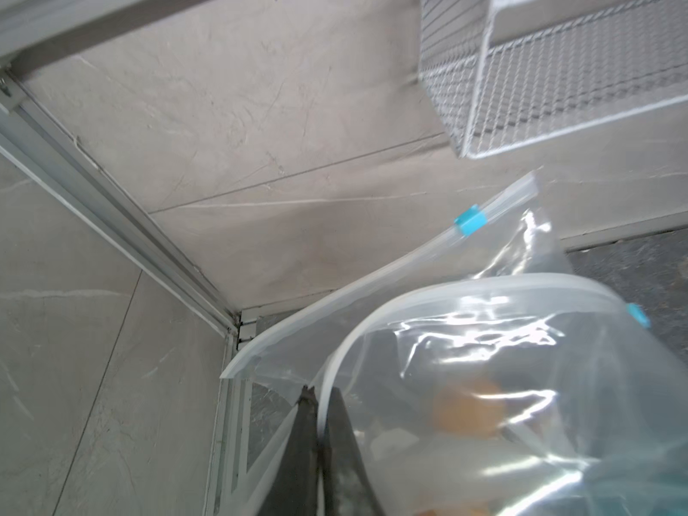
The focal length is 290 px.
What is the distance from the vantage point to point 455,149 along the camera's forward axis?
0.654 ft

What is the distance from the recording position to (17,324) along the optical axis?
0.725ft

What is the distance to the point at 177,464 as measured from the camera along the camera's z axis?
367 mm

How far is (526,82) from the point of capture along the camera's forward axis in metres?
0.22

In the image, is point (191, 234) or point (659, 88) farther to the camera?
point (191, 234)

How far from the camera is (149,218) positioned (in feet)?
1.09

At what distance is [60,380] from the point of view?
0.25m

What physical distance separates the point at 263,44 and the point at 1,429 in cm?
34.3

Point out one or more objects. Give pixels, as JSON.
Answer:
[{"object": "zipper bag", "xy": [490, 379]}]

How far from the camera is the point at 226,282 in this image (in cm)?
44.6

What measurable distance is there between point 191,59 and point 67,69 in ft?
0.33

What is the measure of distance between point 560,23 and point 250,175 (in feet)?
0.99

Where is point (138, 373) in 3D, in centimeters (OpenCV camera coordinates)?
(-24.7, 12.8, 33.1)

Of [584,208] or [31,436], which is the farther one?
[584,208]

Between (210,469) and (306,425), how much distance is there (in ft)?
1.50

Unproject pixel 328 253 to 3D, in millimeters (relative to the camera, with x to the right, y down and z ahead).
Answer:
(-24, -7, 423)

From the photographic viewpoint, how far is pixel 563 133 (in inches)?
7.48
